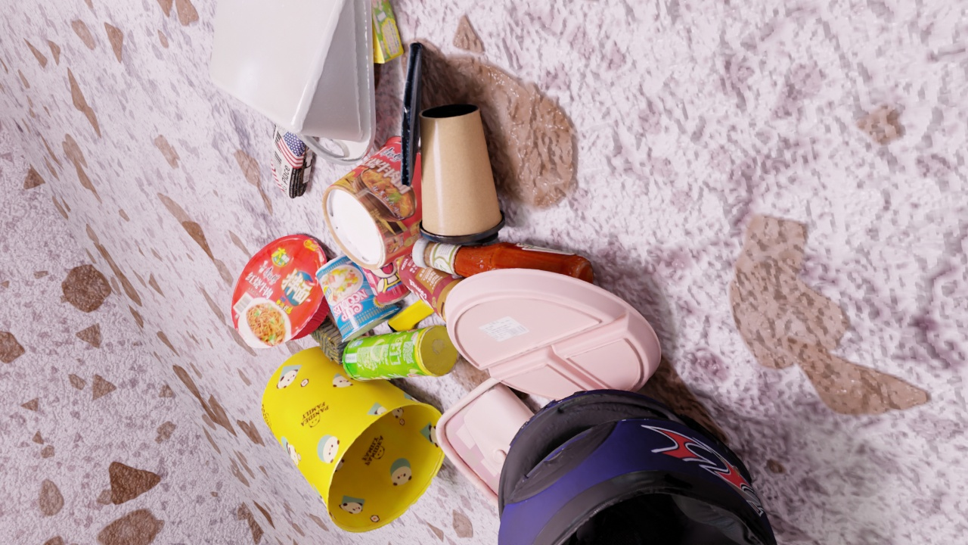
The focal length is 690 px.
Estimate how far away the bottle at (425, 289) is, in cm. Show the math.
Edges: (395, 260), (453, 287)
Actual span across the line of sight: about 7.8 cm
Span in pixels = sqrt((453 - 395)^2 + (287 - 260)^2) = 64 px
Distance = focal length * actual span / span in pixels = 690 * 7.8 / 64 = 84.1 cm
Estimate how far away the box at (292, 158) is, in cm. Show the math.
Edges: (295, 134), (289, 197)
Actual span across the line of sight: about 9.0 cm
Span in pixels = sqrt((295 - 289)^2 + (197 - 134)^2) = 63 px
Distance = focal length * actual span / span in pixels = 690 * 9.0 / 63 = 98.6 cm
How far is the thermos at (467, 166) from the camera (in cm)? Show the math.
Edges: (461, 104), (463, 244)
Actual span across the line of sight: about 14.5 cm
Span in pixels = sqrt((463 - 461)^2 + (244 - 104)^2) = 140 px
Distance = focal length * actual span / span in pixels = 690 * 14.5 / 140 = 71.5 cm
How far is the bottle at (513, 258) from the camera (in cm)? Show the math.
Edges: (411, 256), (591, 264)
Actual span across the line of sight: about 19.1 cm
Span in pixels = sqrt((591 - 411)^2 + (264 - 256)^2) = 180 px
Distance = focal length * actual span / span in pixels = 690 * 19.1 / 180 = 73.2 cm
